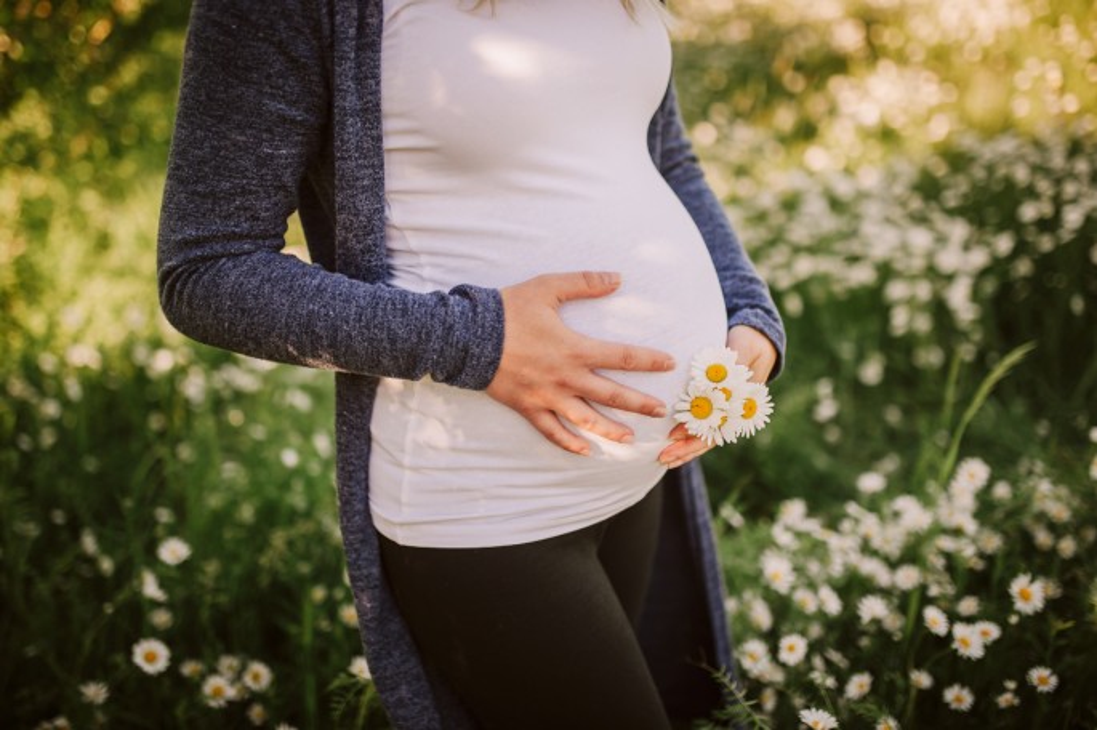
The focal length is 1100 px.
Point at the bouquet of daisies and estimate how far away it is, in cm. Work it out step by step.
Position in the image: (723, 399)
Edge pixels: (700, 351), (740, 436)
Size in the image = sqrt((740 - 700)^2 + (436 - 351)^2) = 94 px
Physical size ≈ 8.7 cm
Depth = focal length * physical size / size in the image = 1100 * 8.7 / 94 = 101.8 cm
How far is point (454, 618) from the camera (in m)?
1.029
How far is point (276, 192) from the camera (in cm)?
94.4
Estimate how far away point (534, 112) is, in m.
0.965
